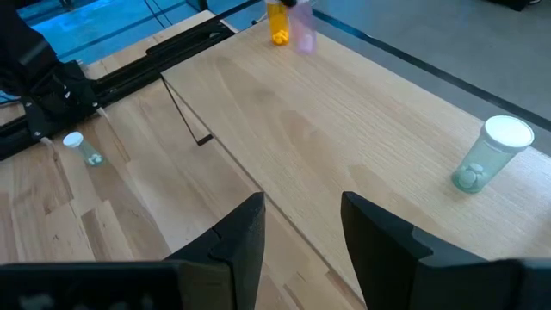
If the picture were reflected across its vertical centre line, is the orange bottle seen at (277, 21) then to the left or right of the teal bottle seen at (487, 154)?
right
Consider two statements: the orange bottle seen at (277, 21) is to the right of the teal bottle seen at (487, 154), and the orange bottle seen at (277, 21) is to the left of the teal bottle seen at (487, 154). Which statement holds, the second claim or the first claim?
the second claim
